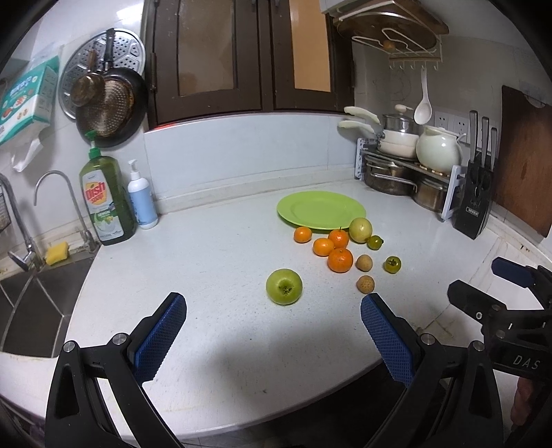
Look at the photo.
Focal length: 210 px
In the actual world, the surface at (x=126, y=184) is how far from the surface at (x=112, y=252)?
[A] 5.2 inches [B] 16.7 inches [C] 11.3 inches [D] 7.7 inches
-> D
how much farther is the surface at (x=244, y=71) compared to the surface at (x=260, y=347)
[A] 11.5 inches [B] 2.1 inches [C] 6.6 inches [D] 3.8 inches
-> A
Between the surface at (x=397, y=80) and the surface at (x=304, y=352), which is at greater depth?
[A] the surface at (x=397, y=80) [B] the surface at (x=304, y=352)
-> A
